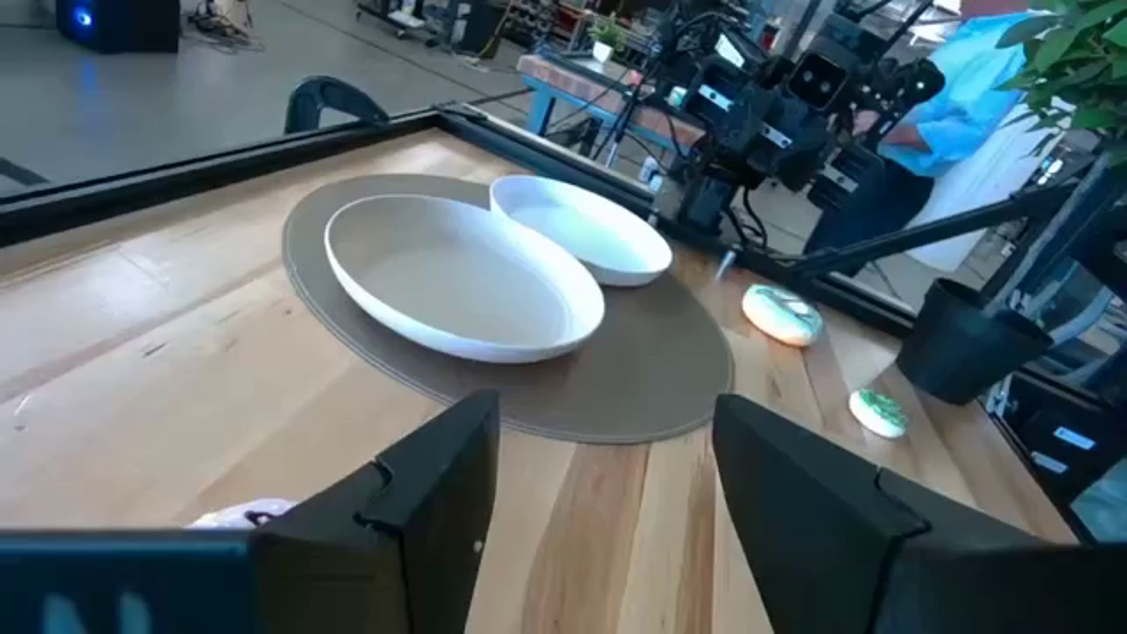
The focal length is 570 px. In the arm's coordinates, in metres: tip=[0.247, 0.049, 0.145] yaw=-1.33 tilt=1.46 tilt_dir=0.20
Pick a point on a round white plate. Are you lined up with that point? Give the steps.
Round white plate: pixel (460, 279)
Spot straight below the gripper: below the picture
Offset right in the picture ≈ -0.054 m
Offset up in the picture ≈ 0.309 m
Picture right, in the arm's axes = (cos(yaw), sin(yaw)) = (cos(-1.33), sin(-1.33)) = (0.238, -0.971)
Picture up, in the arm's axes = (-sin(yaw), cos(yaw)) = (0.971, 0.238)
Move = offset right × picture right + offset up × picture up = -0.054 × (0.238, -0.971) + 0.309 × (0.971, 0.238) = (0.287, 0.126) m
Target = tip + move = (0.247, 0.049) + (0.287, 0.126) = (0.534, 0.175) m
Distance to move = √(0.287² + 0.126²) = 0.313 m
Lined up (within 0.02 m)? 0.313 ≥ 0.02, so no
